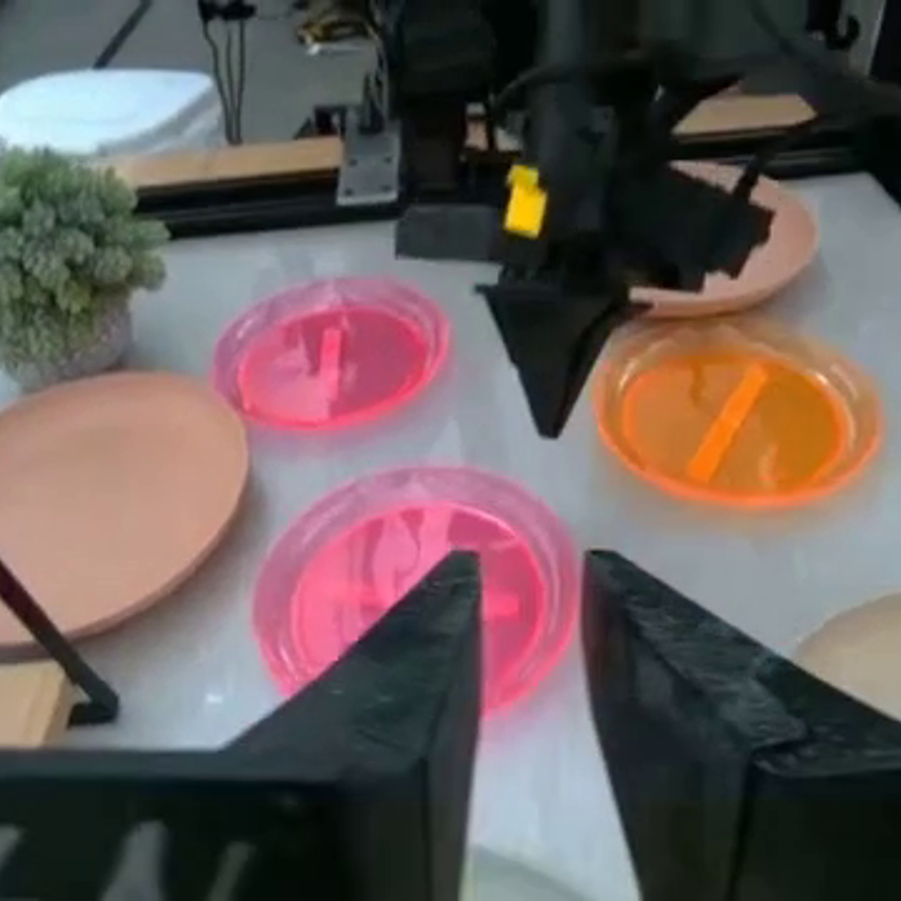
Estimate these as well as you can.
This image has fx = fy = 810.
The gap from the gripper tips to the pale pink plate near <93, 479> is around 43.5 centimeters.
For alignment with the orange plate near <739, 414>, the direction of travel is right.
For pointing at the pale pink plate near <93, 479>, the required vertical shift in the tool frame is down.
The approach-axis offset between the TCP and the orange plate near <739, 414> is 36.0 centimeters.
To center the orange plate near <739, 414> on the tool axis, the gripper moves 15.0 centimeters right and 8.2 centimeters down.
